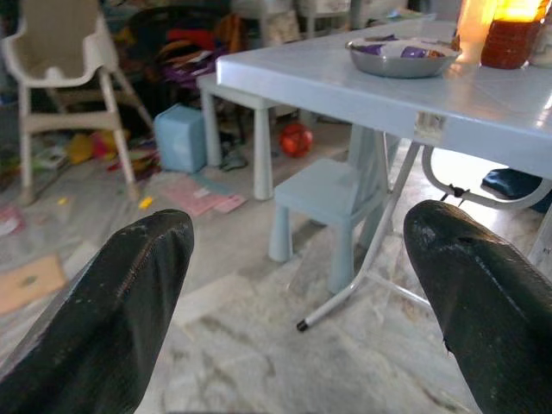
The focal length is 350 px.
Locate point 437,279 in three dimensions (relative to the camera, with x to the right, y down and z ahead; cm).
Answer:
(3.8, 1.7, 8.4)

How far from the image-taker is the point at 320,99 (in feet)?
1.63

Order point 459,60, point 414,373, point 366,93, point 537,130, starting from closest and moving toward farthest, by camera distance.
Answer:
1. point 537,130
2. point 366,93
3. point 459,60
4. point 414,373

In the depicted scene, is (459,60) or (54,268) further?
(54,268)

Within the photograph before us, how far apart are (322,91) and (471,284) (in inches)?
17.89

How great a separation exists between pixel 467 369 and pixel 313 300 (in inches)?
42.57

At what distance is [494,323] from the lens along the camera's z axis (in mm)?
64

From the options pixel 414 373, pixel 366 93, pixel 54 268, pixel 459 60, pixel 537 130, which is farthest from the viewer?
pixel 54 268

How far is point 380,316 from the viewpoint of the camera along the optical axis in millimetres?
1068

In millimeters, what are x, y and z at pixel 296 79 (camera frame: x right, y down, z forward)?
(25, -185, 512)

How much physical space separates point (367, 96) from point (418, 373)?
0.79 m

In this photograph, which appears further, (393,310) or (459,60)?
(393,310)

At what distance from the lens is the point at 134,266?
66 mm

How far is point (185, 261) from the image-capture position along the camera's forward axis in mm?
96

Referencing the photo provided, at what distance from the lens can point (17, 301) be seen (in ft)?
3.78

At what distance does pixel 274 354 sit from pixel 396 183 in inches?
22.65

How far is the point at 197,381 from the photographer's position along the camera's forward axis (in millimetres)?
914

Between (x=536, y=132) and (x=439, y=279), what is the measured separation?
353 mm

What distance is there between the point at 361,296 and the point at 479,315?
112.0 cm

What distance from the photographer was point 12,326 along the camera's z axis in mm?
1071

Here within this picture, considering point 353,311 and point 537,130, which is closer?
point 537,130

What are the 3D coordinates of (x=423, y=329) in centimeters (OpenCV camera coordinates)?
(42.4, 36.2, 102.4)

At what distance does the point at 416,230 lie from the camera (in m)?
0.10
